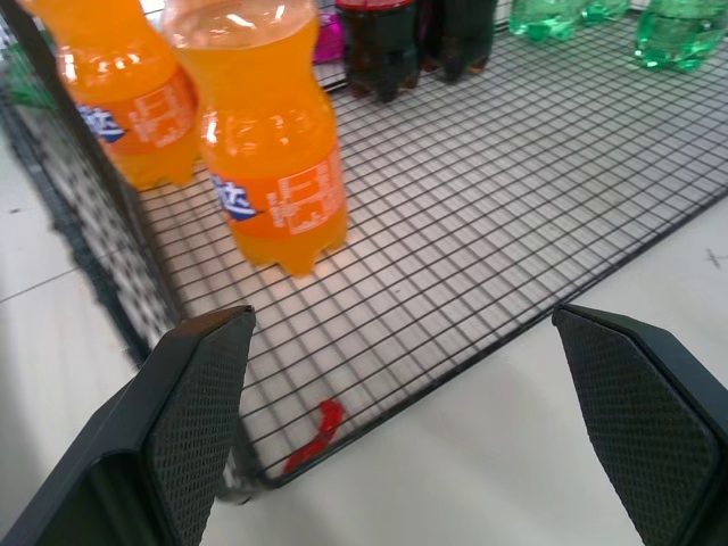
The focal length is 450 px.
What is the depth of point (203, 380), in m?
0.076
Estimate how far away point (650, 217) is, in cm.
24.9
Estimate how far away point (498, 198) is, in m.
0.271
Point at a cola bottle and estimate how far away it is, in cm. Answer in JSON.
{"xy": [380, 27], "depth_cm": 30.2}
